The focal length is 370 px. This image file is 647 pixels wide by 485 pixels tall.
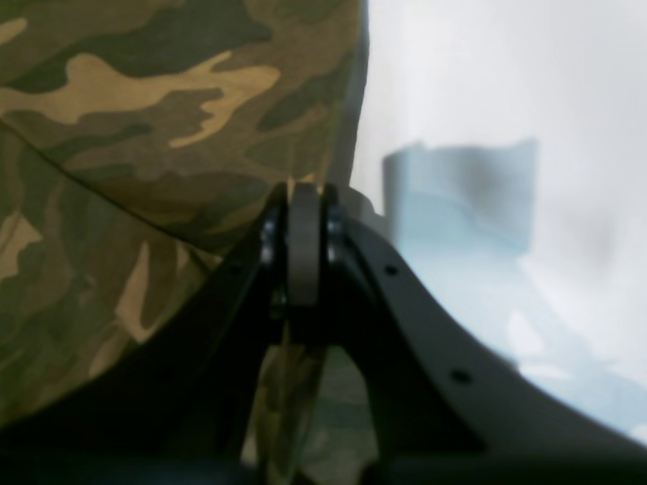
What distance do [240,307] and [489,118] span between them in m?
0.081

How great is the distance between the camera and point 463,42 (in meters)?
0.096

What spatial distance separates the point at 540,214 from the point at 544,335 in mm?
38

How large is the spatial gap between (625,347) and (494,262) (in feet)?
0.146

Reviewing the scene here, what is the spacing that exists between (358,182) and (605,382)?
97 millimetres

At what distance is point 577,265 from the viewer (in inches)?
4.16

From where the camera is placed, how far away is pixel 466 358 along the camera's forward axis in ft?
0.200

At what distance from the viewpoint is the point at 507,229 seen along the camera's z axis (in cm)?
10.8

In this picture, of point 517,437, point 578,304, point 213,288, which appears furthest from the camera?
point 578,304

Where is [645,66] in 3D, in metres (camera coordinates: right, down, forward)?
(0.076, -0.042, 0.088)

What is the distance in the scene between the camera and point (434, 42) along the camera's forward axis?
9.8 centimetres

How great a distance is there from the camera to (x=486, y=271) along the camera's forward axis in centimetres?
11.3

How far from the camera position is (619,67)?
3.54 inches

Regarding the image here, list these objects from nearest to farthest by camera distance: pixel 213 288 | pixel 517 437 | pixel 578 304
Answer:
pixel 517 437 < pixel 213 288 < pixel 578 304

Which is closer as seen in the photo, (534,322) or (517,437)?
(517,437)

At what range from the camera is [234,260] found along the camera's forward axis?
0.086 m

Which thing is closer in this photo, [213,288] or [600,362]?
[213,288]

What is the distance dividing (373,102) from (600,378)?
0.108 meters

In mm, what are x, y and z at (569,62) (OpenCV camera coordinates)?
(60, -44, 92)

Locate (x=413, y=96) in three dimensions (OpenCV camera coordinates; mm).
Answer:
(25, -40, 103)

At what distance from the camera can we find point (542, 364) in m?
0.117

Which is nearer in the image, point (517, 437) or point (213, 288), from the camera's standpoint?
point (517, 437)
